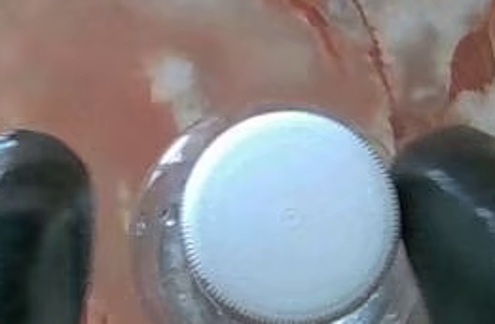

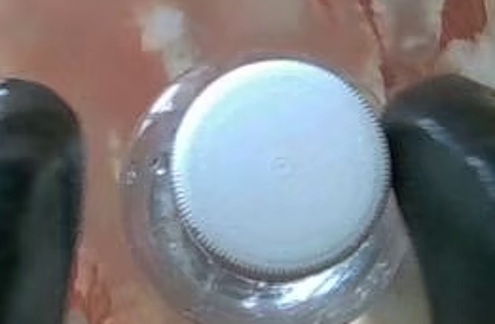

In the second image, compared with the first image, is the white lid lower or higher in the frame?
higher
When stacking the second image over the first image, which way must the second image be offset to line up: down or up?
down
